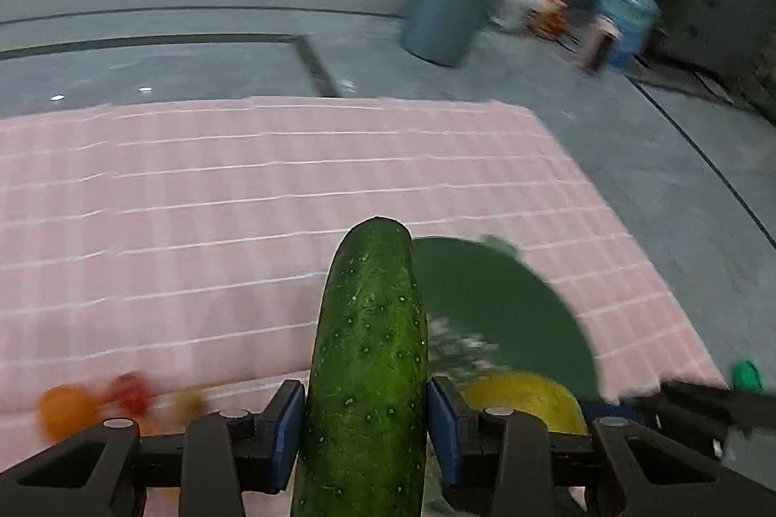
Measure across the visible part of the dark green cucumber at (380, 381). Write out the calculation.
Physical size ≈ 3.2 cm
Opposite edges: (310, 372), (426, 388)
Size in pixels = √((426 − 310)² + (388 − 372)²) = 117 px
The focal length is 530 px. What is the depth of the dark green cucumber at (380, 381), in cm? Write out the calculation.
Depth = focal length × physical size / size in pixels = 530 × 3.2 / 117 = 14.5 cm
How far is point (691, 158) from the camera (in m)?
1.802
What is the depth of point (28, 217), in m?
0.381
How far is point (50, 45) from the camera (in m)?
1.201
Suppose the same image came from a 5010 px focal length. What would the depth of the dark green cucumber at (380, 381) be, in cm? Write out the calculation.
Depth = focal length × physical size / size in pixels = 5010 × 3.2 / 117 = 137.0 cm
